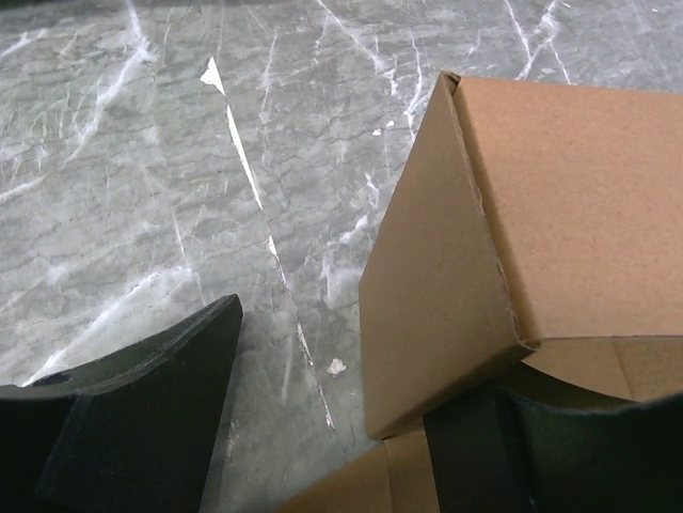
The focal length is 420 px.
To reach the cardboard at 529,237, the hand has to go right.
